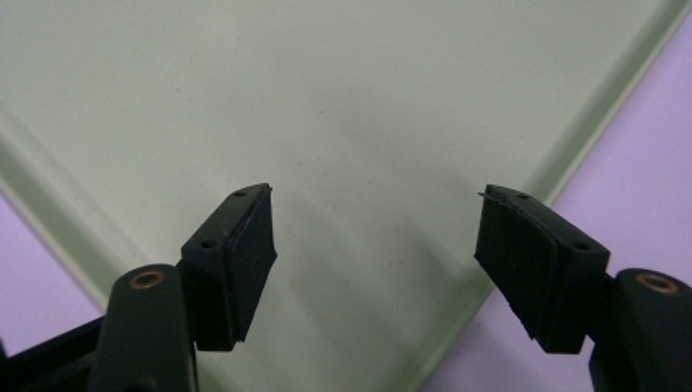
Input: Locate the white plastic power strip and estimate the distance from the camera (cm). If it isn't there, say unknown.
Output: unknown
Input: Give me the direct distance from the spot at pixel <660, 136> to the tray seen at <327, 98>. In cm, please. If it isn't there, say unknown.
Output: 14.2 centimeters.
